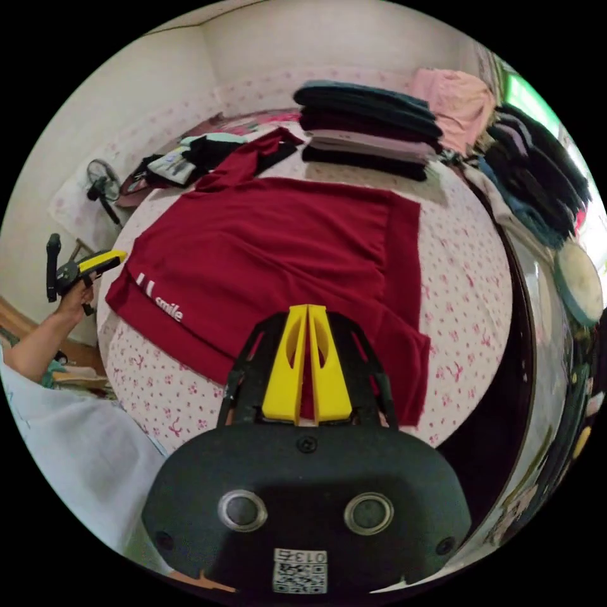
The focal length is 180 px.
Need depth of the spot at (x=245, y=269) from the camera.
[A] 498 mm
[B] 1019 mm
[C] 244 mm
C
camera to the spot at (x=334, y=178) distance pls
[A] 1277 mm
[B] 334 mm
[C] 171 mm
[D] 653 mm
B
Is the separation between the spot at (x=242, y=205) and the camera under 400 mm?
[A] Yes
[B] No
A
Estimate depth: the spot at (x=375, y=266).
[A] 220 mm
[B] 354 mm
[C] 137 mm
A
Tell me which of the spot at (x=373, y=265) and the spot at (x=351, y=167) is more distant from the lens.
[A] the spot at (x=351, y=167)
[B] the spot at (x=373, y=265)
A
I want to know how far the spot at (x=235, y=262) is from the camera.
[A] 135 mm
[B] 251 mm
B
